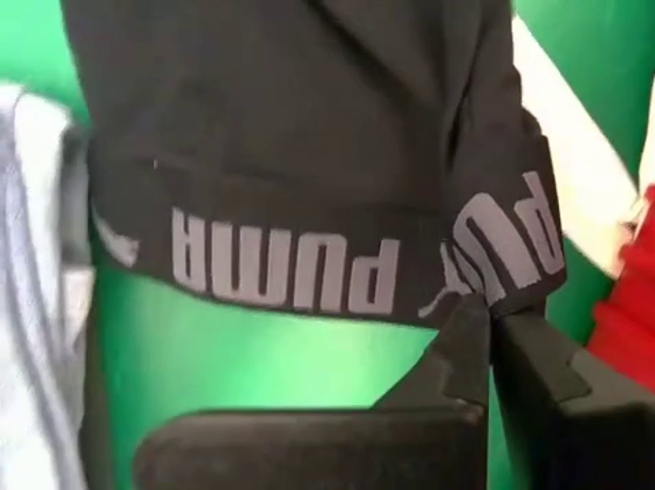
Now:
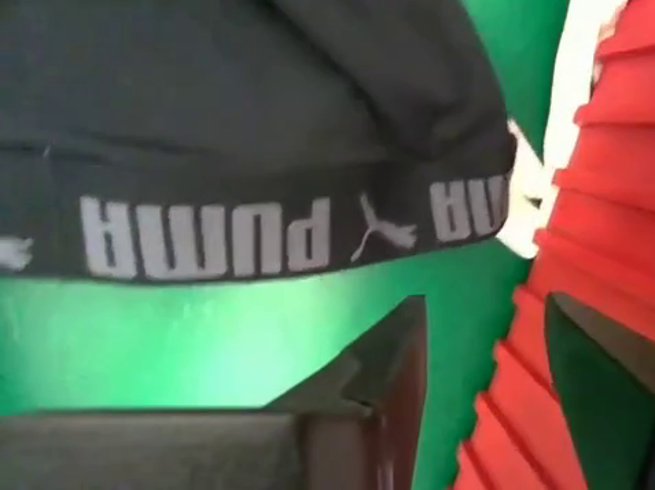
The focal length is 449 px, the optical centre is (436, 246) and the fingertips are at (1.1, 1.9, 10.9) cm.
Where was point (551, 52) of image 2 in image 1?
[650, 64]
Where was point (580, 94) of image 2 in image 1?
out of view
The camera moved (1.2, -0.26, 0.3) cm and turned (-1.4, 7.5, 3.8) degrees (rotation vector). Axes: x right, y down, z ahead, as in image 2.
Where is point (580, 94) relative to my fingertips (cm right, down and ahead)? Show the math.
Same point in image 1: out of view, so can't triangulate
Estimated depth ~ 21.4 cm
Right of the camera = (x - centre x) * depth / focal length = (580 - 436) * 21.4 / 449 = 6.9 cm
Down from the camera = (y - centre y) * depth / focal length = (94 - 246) * 21.4 / 449 = -7.2 cm
Offset = (right, down, depth) - fingertips = (6.9, -7.2, 21.4) - (1.1, 1.9, 10.9) = (5.8, -9.1, 10.5) cm
Would closing now pinch that exact spot? no
